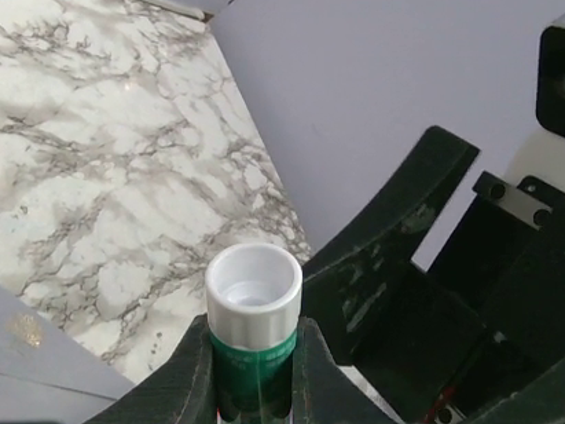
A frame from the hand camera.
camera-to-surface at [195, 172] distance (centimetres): 69.0
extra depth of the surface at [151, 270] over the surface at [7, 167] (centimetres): 8.3
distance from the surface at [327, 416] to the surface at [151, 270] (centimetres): 49.4
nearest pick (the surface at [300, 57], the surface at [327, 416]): surface at [327, 416]
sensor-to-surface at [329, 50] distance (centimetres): 84.5
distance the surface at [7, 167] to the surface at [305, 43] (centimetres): 53.1
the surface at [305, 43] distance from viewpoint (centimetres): 86.4
